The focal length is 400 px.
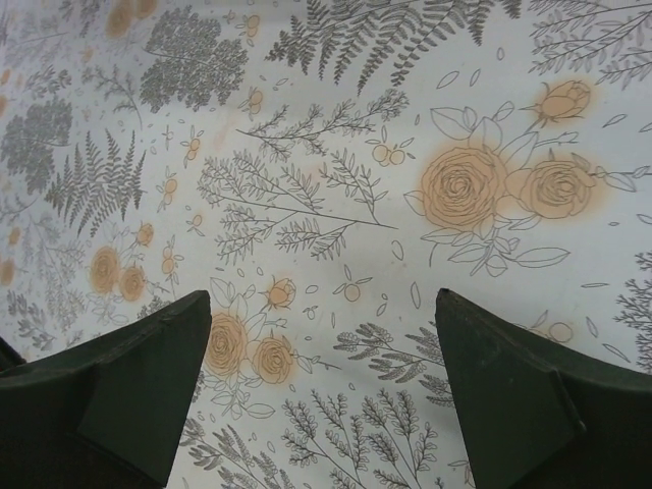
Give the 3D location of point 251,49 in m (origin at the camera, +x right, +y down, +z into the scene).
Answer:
(-0.053, -0.140, 0.278)

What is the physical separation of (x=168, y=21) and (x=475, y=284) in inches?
12.78

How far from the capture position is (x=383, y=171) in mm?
215

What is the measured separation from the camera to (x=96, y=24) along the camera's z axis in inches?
15.48

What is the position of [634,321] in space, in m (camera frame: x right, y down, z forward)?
(0.119, 0.028, 0.153)

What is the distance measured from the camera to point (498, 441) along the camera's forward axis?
95 millimetres

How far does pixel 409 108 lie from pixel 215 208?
143 mm

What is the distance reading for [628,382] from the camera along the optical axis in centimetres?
6.6

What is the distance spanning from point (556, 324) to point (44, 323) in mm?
415

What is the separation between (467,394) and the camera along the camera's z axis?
0.116m

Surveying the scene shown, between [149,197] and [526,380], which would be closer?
[526,380]

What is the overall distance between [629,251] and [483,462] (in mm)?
109

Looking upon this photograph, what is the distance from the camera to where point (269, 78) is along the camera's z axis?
0.266m

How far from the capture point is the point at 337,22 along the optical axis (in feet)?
0.799

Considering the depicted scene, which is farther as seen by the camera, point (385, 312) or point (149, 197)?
point (149, 197)

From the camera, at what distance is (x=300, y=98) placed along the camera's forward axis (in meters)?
0.250

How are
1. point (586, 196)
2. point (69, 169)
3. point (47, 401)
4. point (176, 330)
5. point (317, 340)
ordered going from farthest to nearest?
point (69, 169) > point (317, 340) > point (586, 196) > point (176, 330) > point (47, 401)
